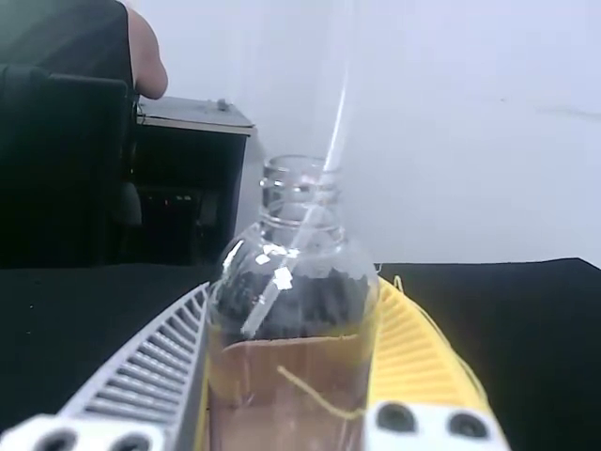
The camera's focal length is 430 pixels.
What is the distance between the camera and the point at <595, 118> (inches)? I'd say 29.6 inches.
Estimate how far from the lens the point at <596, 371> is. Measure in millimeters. That's 431 millimeters.
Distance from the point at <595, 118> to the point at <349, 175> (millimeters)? ~741 millimeters
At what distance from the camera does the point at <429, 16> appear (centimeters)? The camera is 111.3 centimeters from the point at <429, 16>.
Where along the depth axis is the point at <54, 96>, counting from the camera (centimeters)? About 55.8 centimeters.
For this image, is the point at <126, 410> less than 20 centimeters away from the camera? Yes.
